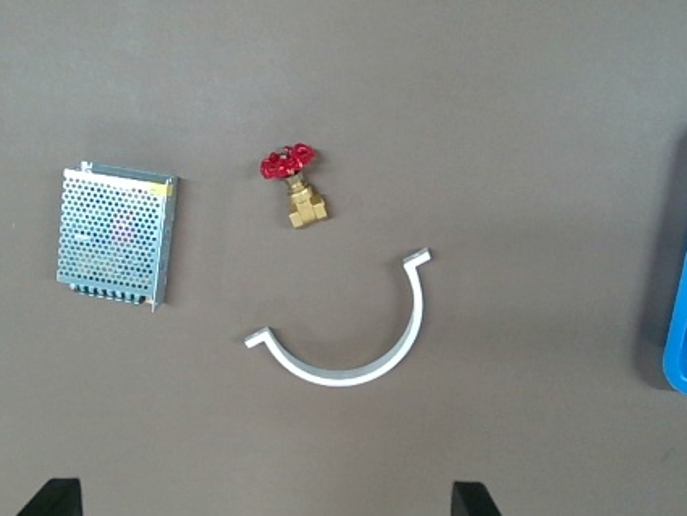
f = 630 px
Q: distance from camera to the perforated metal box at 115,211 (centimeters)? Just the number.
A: 59.1
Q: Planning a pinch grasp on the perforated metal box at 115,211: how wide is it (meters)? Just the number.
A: 0.107
